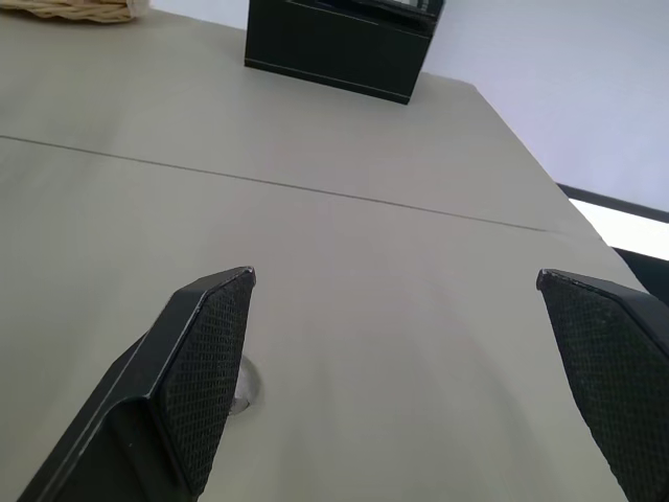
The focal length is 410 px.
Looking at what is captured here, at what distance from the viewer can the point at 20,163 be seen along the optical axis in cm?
24.5

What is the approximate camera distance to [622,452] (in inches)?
2.78

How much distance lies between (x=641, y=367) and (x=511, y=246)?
264 millimetres

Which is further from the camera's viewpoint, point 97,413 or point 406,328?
point 406,328

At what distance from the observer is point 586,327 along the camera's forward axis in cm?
8.1

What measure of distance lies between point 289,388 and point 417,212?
19.0 centimetres

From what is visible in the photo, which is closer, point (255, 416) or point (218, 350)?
point (218, 350)

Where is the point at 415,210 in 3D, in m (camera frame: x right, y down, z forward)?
(0.064, -0.032, 0.318)

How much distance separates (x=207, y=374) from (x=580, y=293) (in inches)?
2.94

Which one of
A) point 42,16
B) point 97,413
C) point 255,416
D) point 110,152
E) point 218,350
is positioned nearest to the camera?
point 97,413

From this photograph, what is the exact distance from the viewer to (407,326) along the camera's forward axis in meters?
0.210

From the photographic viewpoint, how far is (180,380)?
0.063 metres

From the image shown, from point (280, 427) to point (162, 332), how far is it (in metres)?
0.100

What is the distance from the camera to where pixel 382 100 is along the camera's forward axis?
0.519 metres

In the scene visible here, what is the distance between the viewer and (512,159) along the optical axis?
47.2 centimetres

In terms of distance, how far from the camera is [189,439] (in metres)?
0.065

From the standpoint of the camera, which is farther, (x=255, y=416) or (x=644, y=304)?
(x=255, y=416)

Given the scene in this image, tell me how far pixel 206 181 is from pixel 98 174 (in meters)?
0.065

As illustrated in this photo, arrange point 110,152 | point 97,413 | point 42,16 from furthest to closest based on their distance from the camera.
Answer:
point 42,16 → point 110,152 → point 97,413

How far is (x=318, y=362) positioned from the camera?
18.2cm

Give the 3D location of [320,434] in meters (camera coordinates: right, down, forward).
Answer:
(-0.004, 0.068, 0.153)

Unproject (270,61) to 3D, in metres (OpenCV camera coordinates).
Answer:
(-0.069, -0.213, 0.461)

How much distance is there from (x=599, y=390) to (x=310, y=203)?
22.9 cm
